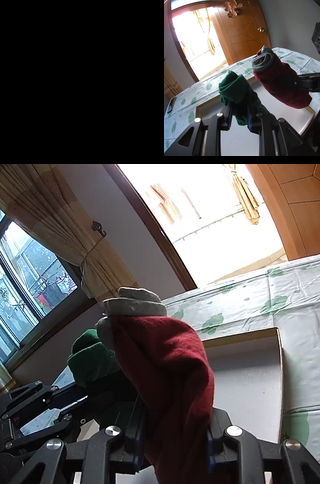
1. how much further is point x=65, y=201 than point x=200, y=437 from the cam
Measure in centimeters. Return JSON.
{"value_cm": 96.6}
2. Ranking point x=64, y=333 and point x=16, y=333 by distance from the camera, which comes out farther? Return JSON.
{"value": "point x=16, y=333"}
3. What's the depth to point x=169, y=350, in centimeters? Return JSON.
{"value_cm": 11.8}
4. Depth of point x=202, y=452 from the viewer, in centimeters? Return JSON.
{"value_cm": 8.9}
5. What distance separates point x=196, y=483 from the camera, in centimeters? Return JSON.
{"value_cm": 8.5}
